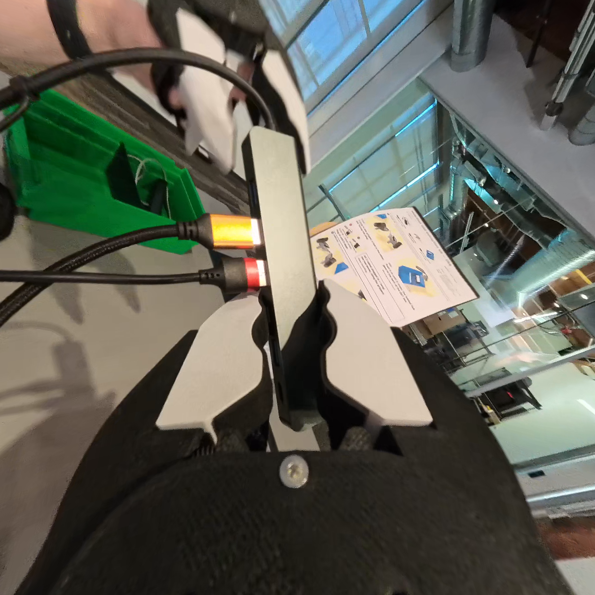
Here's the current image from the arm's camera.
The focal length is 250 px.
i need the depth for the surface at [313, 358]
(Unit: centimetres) About 11.5 centimetres.
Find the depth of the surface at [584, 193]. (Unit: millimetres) About 2028 millimetres.
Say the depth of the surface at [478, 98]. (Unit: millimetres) About 2512 millimetres.
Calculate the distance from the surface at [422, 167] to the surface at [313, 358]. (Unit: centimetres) About 607.0 centimetres.
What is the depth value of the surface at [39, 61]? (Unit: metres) About 0.229 metres.
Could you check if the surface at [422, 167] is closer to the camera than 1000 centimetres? Yep.
